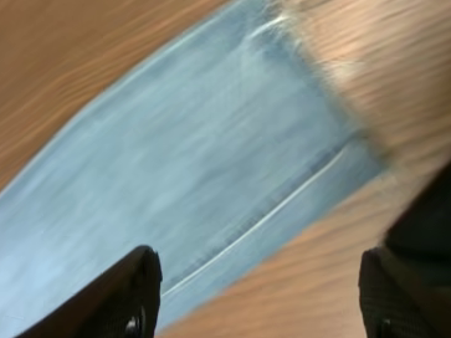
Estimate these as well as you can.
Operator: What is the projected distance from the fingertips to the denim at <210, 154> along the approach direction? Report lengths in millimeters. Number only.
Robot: 153
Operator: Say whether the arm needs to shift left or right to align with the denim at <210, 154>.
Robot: left
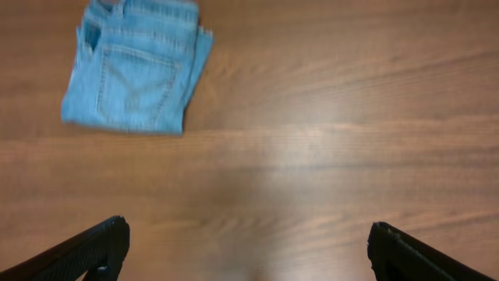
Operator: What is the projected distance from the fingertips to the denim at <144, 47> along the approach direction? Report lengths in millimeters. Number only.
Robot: 396
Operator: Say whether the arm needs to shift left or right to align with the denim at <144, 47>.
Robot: left
